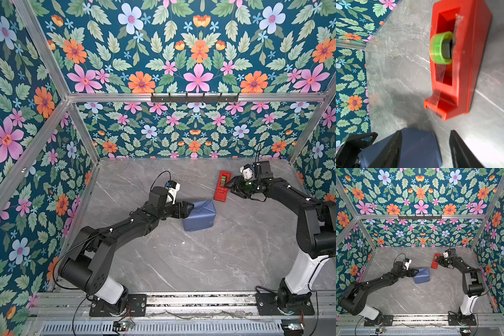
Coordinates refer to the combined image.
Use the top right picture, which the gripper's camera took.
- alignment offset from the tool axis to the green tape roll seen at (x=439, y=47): Right 0.02 m, up 0.07 m
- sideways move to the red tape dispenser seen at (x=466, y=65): Right 0.05 m
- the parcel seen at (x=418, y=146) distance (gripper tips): 0.13 m
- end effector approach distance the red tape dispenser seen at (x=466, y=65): 0.05 m
